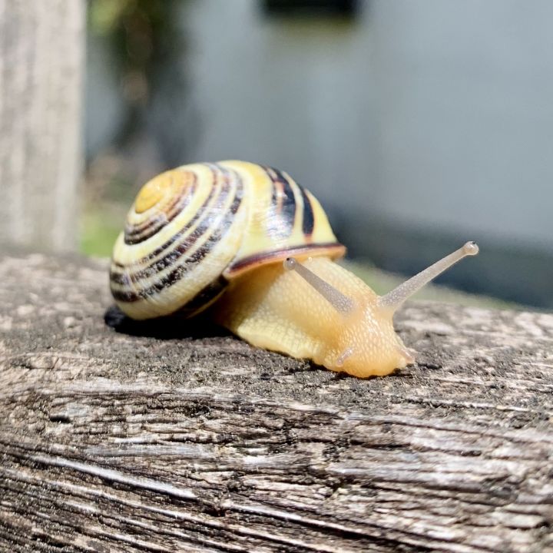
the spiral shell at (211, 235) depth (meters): 0.080
